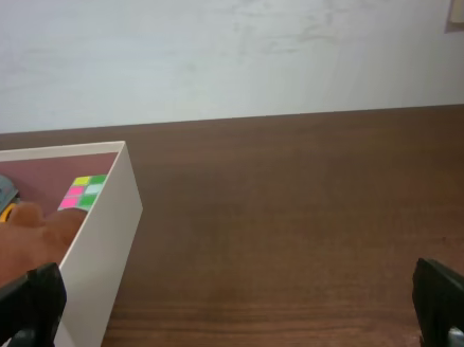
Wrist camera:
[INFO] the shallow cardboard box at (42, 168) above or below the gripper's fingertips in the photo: above
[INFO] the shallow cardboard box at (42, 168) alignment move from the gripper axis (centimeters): left 20.7; down 9.9
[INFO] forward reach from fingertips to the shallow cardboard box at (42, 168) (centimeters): 26.3
